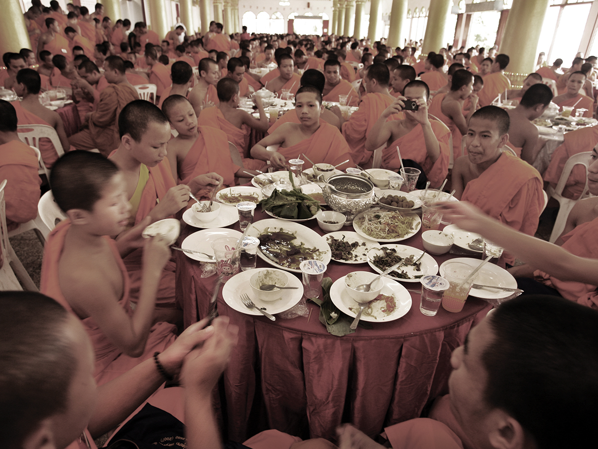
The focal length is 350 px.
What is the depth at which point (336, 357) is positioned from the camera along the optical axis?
4.59 ft

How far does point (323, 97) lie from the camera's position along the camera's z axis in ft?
21.6

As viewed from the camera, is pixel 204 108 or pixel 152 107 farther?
pixel 204 108

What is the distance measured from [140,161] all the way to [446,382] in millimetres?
2282

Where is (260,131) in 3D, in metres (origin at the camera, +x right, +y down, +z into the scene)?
(-0.53, -1.29, 4.86)

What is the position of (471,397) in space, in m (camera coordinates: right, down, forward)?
(0.44, 0.44, 0.91)

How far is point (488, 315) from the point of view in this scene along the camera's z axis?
0.90 metres

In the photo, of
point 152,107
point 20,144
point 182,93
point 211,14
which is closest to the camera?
point 152,107

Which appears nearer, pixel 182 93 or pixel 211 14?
pixel 182 93

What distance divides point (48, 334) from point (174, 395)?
3.32 ft

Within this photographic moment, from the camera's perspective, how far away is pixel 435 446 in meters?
1.33

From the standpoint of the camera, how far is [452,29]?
24.7 metres

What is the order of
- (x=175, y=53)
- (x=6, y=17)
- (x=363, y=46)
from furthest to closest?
(x=363, y=46) > (x=175, y=53) > (x=6, y=17)

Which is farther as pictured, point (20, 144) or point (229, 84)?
point (229, 84)

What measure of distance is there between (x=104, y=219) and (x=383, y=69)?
4592mm

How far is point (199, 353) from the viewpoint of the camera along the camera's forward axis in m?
1.16

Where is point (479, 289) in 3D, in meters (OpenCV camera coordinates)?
(0.81, 0.29, 1.59)

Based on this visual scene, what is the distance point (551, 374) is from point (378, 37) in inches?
1427

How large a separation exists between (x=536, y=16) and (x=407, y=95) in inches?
302

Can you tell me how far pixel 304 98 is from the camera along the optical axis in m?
3.35

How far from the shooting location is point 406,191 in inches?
107

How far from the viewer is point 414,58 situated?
1517 cm

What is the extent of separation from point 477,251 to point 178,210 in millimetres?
1795
